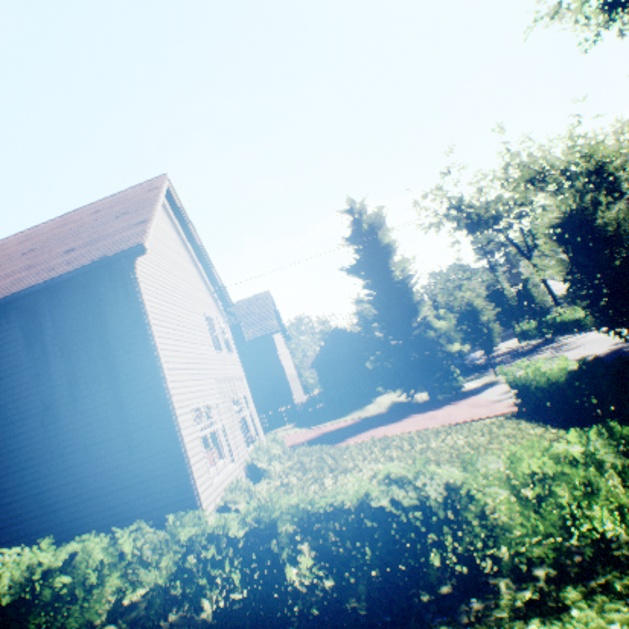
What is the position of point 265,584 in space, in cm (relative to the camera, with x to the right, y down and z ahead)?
(-75, 382, 719)

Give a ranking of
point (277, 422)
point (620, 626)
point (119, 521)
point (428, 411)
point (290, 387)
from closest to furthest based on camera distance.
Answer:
point (620, 626) → point (119, 521) → point (428, 411) → point (277, 422) → point (290, 387)

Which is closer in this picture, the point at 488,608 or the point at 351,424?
the point at 488,608

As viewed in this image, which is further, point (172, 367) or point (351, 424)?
point (351, 424)

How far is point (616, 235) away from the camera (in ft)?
57.1

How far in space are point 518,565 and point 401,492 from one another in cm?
172

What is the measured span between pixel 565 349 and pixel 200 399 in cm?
3369

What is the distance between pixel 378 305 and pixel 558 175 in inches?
647

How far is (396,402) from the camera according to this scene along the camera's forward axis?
1359 inches

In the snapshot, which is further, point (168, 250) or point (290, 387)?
point (290, 387)

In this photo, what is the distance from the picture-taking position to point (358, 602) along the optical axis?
7223 mm

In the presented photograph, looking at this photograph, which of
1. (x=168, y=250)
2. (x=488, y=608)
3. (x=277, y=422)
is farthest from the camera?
(x=277, y=422)

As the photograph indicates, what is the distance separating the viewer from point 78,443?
11435 mm

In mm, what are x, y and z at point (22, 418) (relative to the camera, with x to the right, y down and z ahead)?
(-7371, 2620, 11554)

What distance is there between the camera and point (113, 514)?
36.9 feet

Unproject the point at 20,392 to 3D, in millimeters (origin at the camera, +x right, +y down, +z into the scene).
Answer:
(-7485, 1991, 11627)

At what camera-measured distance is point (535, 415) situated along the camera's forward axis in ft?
64.4

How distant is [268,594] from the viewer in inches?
283

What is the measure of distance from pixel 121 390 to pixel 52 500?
10.1ft

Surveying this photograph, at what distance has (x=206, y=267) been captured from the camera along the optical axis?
809 inches

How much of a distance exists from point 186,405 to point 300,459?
221 inches

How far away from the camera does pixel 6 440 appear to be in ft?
37.8

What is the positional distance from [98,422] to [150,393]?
148 centimetres
